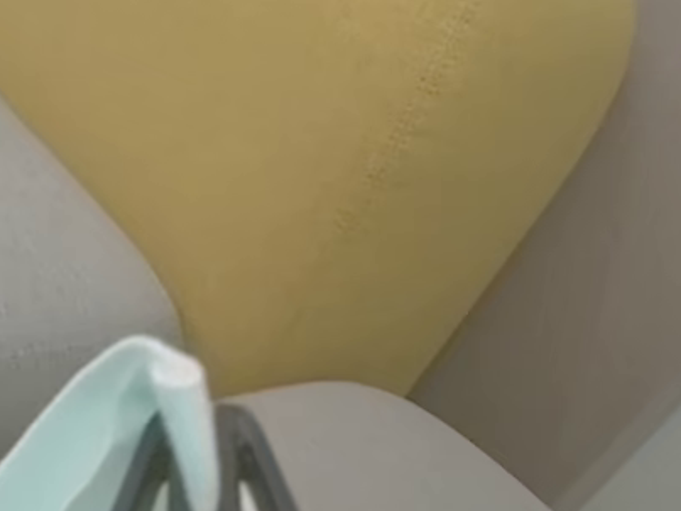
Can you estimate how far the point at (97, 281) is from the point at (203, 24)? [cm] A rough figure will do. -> The point at (97, 281) lies at a distance from the point at (203, 24) of about 20 cm.
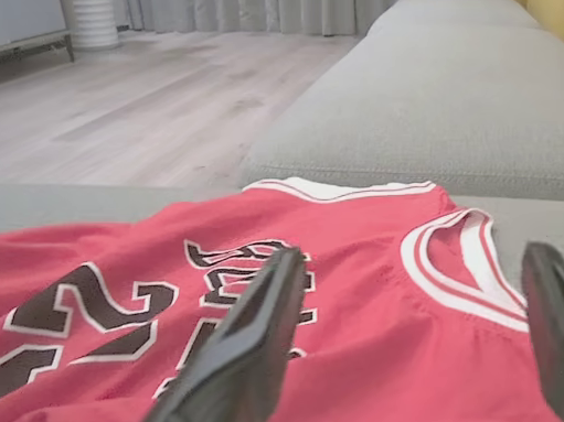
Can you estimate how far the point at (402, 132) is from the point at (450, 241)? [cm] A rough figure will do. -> The point at (402, 132) lies at a distance from the point at (450, 241) of about 33 cm.
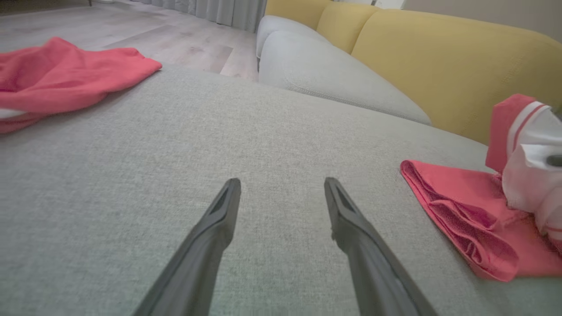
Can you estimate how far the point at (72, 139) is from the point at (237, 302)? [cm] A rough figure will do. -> The point at (72, 139) lies at a distance from the point at (237, 302) of about 18 cm.
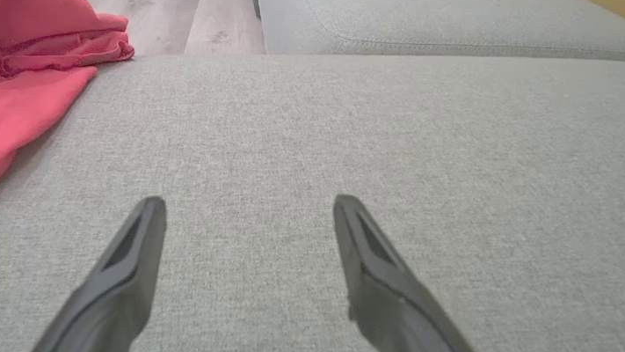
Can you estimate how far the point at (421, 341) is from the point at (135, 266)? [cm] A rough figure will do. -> The point at (421, 341) lies at a distance from the point at (135, 266) of about 5 cm.
